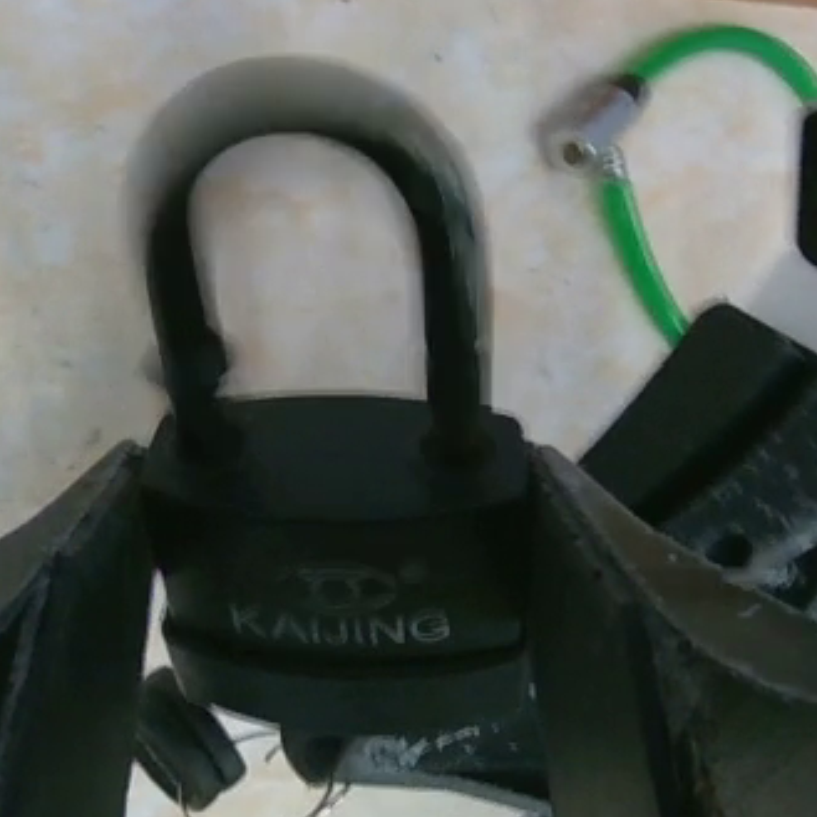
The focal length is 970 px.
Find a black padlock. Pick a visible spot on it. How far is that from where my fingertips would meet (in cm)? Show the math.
Where the fingertips would meet: pixel (344, 471), depth ≈ 14.9 cm
Black padlock: pixel (338, 537), depth ≈ 12.2 cm
Ahead = object depth - fingertip depth = 12.2 - 14.9 = -2.7 cm
Right of the fingertips ≈ -0.1 cm
Down from the fingertips ≈ 0.5 cm
Distance = √(ahead² + right² + down²) = √((-2.7)² + (-0.1)² + 0.5²) = 2.7 cm
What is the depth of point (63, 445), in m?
0.277
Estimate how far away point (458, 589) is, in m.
0.126
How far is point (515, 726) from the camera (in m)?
0.180
